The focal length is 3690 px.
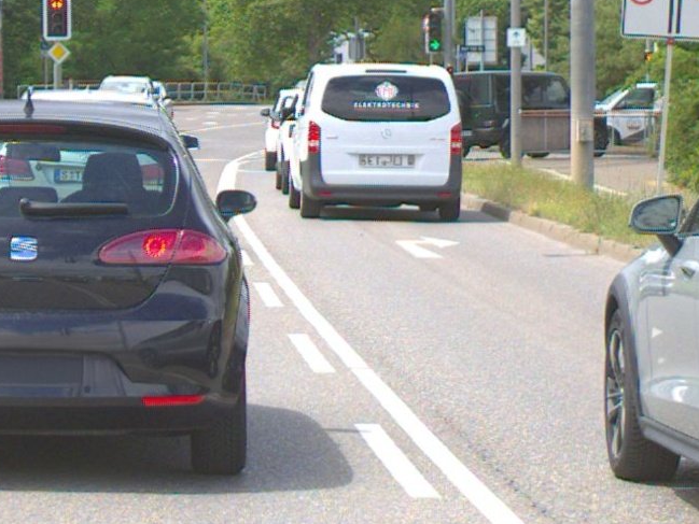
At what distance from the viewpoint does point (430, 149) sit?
42767 millimetres

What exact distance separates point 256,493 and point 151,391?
2.78 ft

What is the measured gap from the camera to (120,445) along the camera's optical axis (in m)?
13.5

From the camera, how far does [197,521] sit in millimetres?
13039

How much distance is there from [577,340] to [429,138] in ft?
67.9

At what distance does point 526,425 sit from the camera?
16.9 meters

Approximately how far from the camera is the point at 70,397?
13.3 m

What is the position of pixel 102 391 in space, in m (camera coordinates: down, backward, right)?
(0.47, -13.41, -0.90)

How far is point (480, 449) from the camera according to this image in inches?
623

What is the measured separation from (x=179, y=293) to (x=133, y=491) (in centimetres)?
90

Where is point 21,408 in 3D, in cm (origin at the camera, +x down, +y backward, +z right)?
(53, -1332, -118)

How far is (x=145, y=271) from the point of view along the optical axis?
530 inches

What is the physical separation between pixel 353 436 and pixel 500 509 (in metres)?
2.78

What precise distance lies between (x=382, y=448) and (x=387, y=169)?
27.1 metres

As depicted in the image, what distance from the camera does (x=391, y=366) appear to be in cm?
2025

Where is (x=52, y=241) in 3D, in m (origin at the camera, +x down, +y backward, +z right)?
(-0.07, -13.33, -1.07)

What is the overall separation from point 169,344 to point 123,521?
0.77m

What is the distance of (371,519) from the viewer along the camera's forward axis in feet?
43.0
